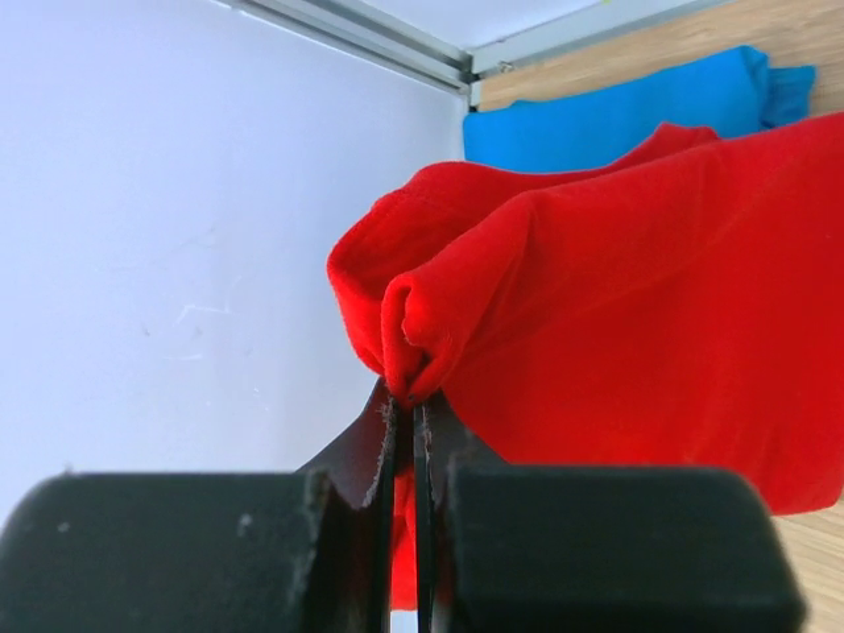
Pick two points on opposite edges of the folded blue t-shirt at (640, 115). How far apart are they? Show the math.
Physical size ≈ 23.3 cm
Opposite edges: (466, 158), (815, 72)
Size in pixels = sqrt((815 - 466)^2 + (158 - 72)^2) = 359 px
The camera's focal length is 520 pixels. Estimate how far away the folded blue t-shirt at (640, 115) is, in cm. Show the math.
Depth = focal length * physical size / size in pixels = 520 * 23.3 / 359 = 33.7 cm
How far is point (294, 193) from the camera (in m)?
0.42
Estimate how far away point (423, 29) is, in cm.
45.2
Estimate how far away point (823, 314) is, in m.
0.20
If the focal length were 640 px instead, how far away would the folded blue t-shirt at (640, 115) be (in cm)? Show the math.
Depth = focal length * physical size / size in pixels = 640 * 23.3 / 359 = 41.5 cm
